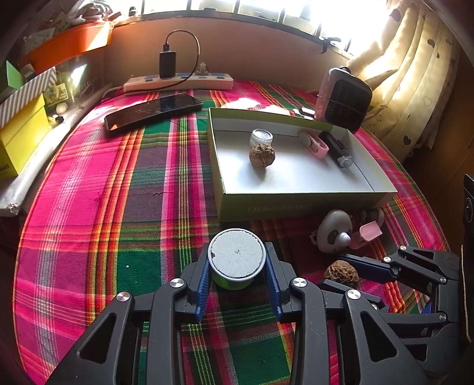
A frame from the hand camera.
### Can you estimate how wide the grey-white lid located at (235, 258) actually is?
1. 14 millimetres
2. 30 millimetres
2

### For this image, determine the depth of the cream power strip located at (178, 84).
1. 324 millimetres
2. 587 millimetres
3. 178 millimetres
1

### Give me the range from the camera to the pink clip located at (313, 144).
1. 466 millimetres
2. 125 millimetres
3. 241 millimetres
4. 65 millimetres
3

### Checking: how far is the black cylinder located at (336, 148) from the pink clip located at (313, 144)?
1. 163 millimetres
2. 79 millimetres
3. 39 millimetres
3

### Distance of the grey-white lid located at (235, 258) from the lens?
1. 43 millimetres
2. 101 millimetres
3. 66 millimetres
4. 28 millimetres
2

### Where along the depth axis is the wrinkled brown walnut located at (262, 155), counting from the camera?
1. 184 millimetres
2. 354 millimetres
1

